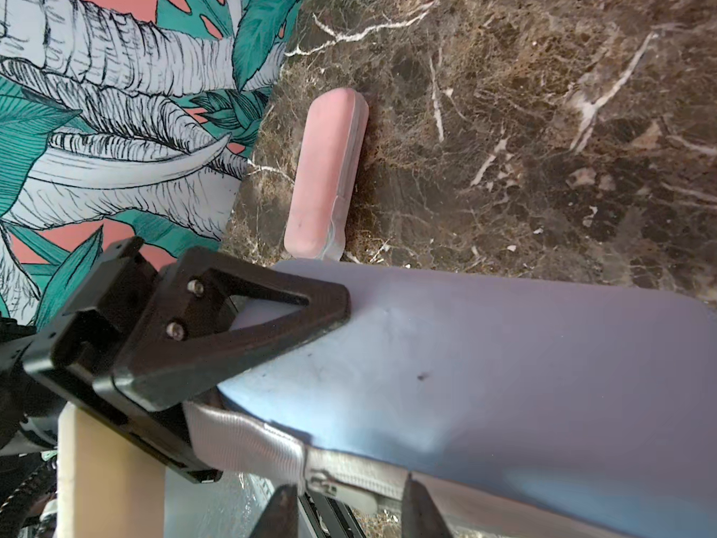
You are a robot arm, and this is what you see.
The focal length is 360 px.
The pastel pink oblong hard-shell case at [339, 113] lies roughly 361 mm from the fingertips.
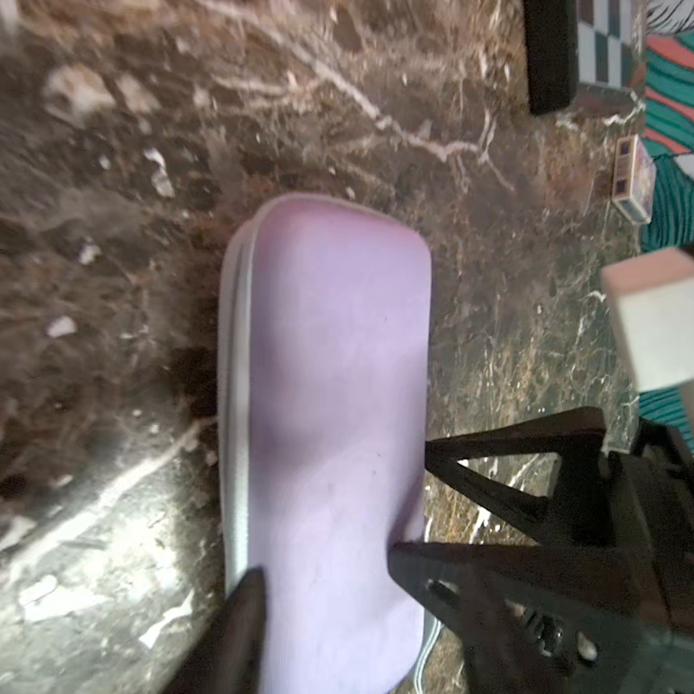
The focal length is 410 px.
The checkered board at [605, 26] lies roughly 398 mm from the fingertips.
